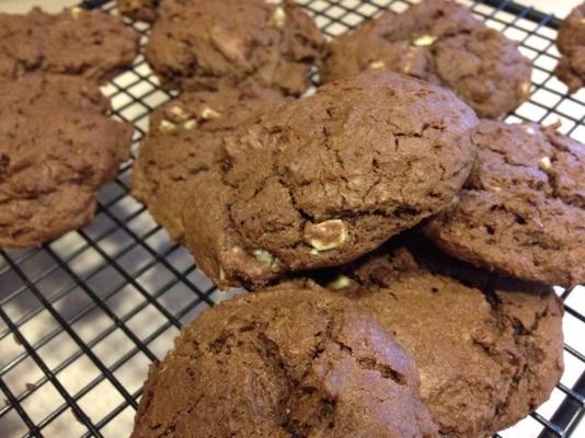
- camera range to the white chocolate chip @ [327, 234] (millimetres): 203
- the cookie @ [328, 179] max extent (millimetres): 73
